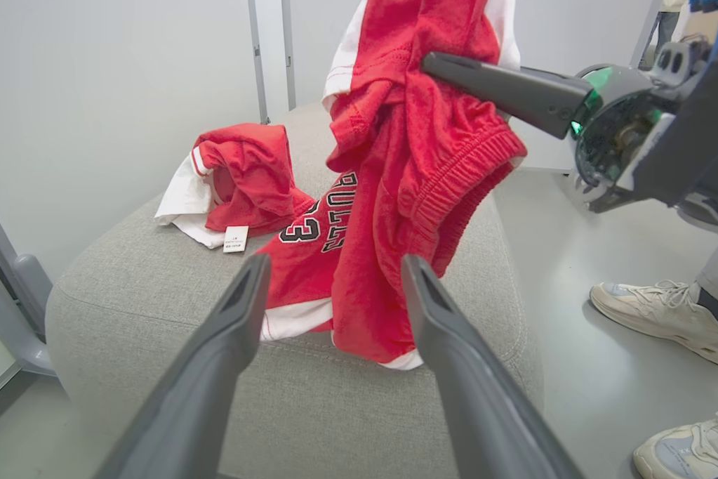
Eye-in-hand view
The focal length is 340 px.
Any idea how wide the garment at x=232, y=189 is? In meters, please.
About 0.110m, judging by the image.
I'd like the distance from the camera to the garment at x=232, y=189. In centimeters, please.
Roughly 39.0cm.
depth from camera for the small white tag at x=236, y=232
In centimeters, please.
It's about 37.9cm away.
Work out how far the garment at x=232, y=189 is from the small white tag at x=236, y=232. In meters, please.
It's about 0.050m.
